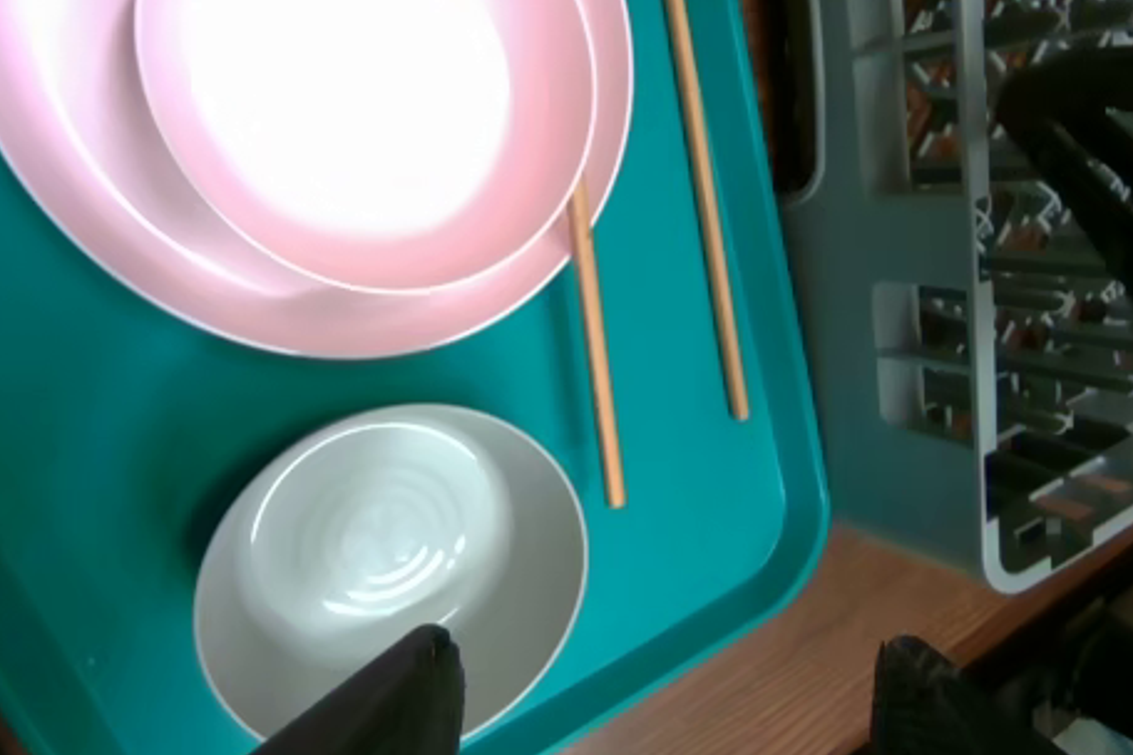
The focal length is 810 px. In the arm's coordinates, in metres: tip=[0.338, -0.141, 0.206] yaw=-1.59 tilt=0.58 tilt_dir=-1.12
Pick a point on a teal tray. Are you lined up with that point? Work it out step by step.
Teal tray: at (80, 420)
Where the gripper would land: (352, 369)
Offset right in the image ≈ -0.077 m
Offset up in the image ≈ -0.008 m
Image right, in the arm's axes = (cos(yaw), sin(yaw)) = (cos(-1.59), sin(-1.59)) = (-0.019, -1.000)
Image up, in the arm's axes = (-sin(yaw), cos(yaw)) = (1.000, -0.019)
Move = offset right × image right + offset up × image up = -0.077 × (-0.019, -1.000) + (-0.008) × (1.000, -0.019) = (-0.007, 0.077) m
Target = tip + move = (0.338, -0.141) + (-0.007, 0.077) = (0.331, -0.064) m
Distance to move = √((-0.007)² + 0.077²) = 0.077 m
Lined up (within 0.02 m)? 0.077 ≥ 0.02, so no
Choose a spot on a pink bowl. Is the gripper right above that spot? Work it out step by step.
Pink bowl: at (373, 93)
Where the gripper would land: (352, 369)
Offset right in the image ≈ 0.011 m
Offset up in the image ≈ 0.090 m
Image right, in the arm's axes = (cos(yaw), sin(yaw)) = (cos(-1.59), sin(-1.59)) = (-0.019, -1.000)
Image up, in the arm's axes = (-sin(yaw), cos(yaw)) = (1.000, -0.019)
Move = offset right × image right + offset up × image up = 0.011 × (-0.019, -1.000) + 0.090 × (1.000, -0.019) = (0.090, -0.013) m
Target = tip + move = (0.338, -0.141) + (0.090, -0.013) = (0.428, -0.154) m
Distance to move = √(0.090² + (-0.013)²) = 0.091 m
Lined up (within 0.02 m)? 0.091 ≥ 0.02, so no
